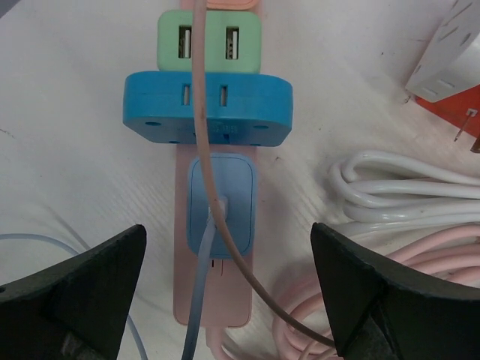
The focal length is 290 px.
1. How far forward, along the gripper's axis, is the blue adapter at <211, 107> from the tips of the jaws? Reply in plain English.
Counting only the direction the gripper points, the blue adapter at <211, 107> is ahead of the jaw tips by 0.5 cm.
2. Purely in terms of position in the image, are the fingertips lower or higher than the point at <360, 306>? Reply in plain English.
In the image, the fingertips appear higher than the point at <360, 306>.
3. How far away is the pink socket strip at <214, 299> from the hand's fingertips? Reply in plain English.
The straight-line distance between the gripper tips and the pink socket strip at <214, 299> is 4.4 cm.
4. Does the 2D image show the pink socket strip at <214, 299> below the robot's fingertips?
Yes.
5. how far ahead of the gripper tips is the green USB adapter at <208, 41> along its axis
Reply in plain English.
The forward distance from the fingertips along the gripper's pointing direction to the green USB adapter at <208, 41> is 3.1 cm.
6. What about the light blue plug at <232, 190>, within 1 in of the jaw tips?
no
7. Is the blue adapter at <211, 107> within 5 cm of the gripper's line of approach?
no
